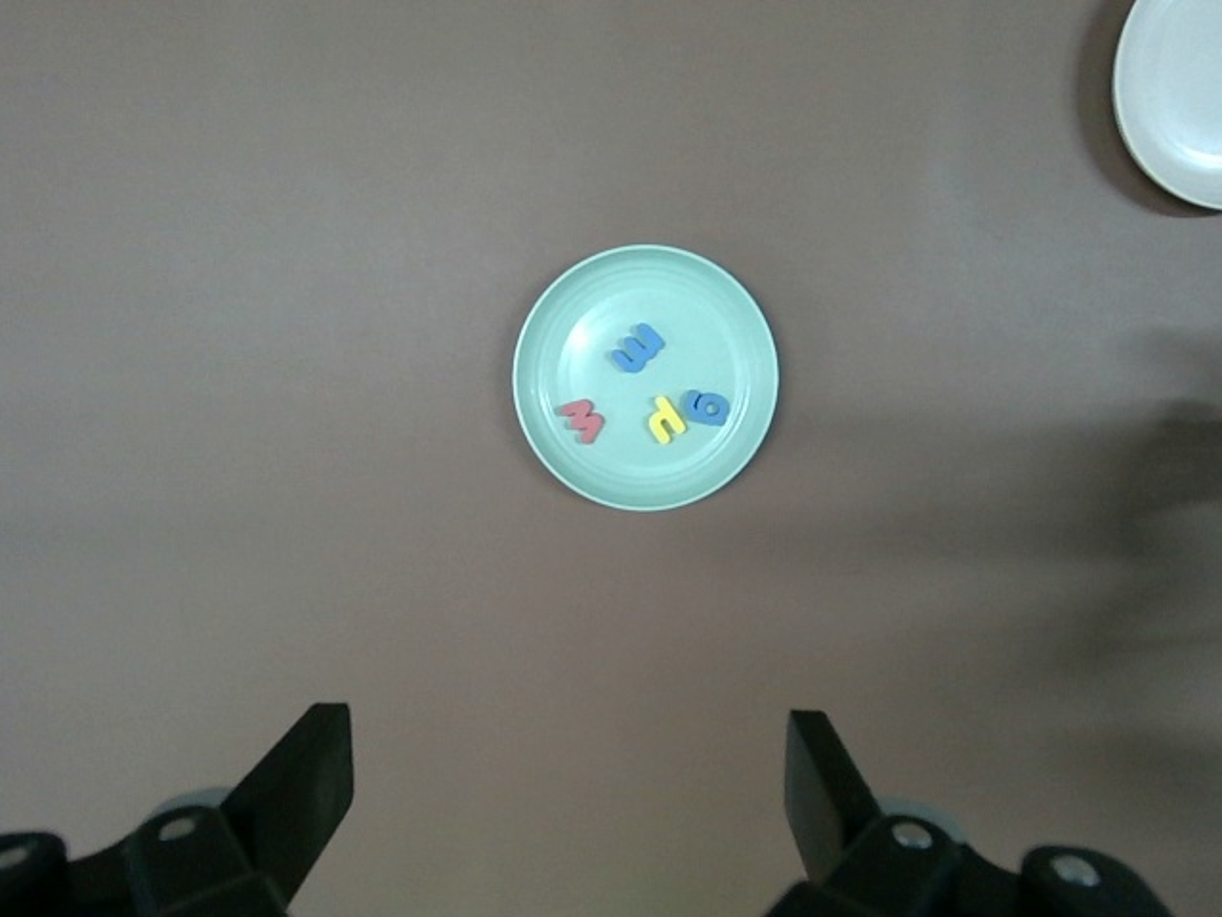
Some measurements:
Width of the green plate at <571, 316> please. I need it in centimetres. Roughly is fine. 20
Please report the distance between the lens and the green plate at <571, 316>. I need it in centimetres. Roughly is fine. 57
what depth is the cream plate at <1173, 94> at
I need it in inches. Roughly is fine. 21
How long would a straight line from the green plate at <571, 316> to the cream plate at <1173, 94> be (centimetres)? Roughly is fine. 46
